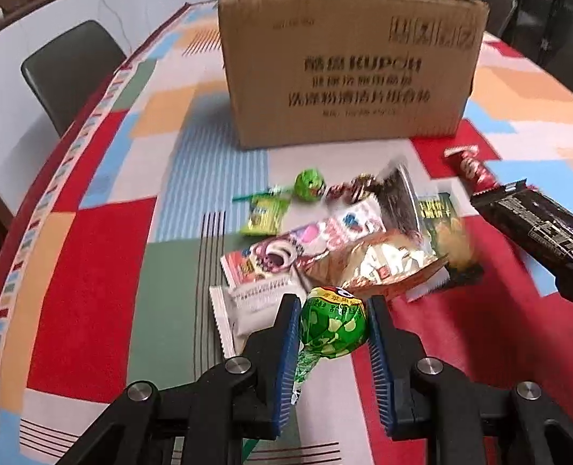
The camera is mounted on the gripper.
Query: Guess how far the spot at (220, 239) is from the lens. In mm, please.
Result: Close to 252 mm.
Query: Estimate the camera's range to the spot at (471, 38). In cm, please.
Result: 21.6 cm or so.
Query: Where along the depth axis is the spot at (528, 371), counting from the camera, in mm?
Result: Close to 154 mm.
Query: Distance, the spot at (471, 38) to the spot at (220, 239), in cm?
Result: It's about 27.3 cm.
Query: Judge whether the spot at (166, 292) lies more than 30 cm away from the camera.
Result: No.
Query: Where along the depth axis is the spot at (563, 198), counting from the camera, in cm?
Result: Estimated at 24.2 cm.
